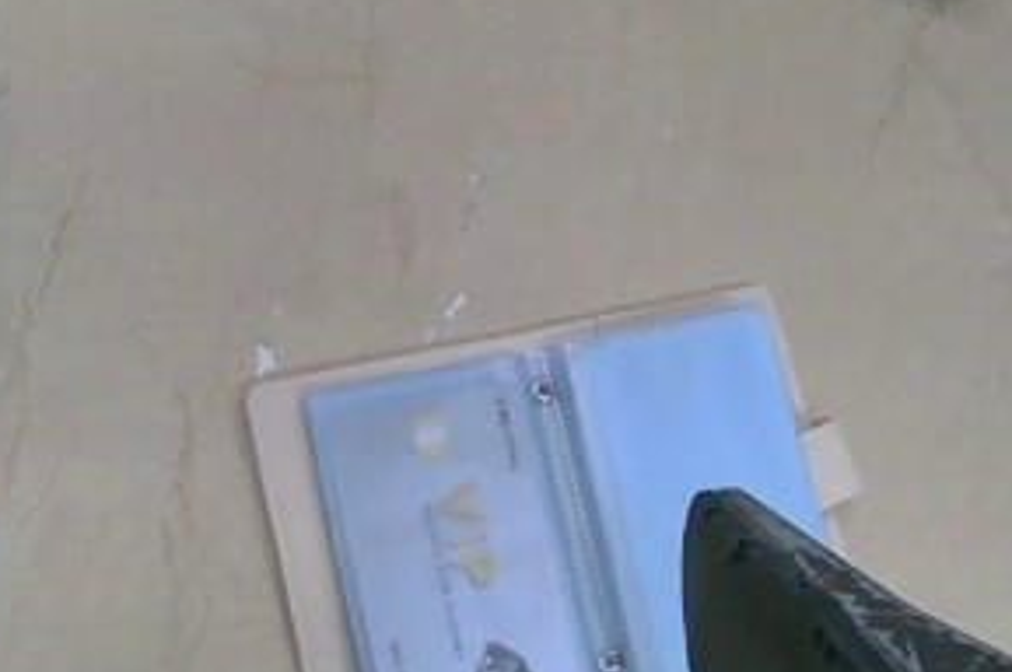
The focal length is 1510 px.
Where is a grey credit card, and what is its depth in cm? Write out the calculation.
Pixel: (432, 442)
Edge pixels: (345, 588), (571, 540)
Size in pixels = √((571 - 345)² + (588 - 540)²) = 231 px
True size ≈ 6.1 cm
Distance from the camera = focal length · true size / size in pixels = 1510 · 6.1 / 231 = 39.9 cm
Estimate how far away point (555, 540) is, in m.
0.386
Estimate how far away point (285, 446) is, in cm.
37.2
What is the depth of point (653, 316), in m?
0.416
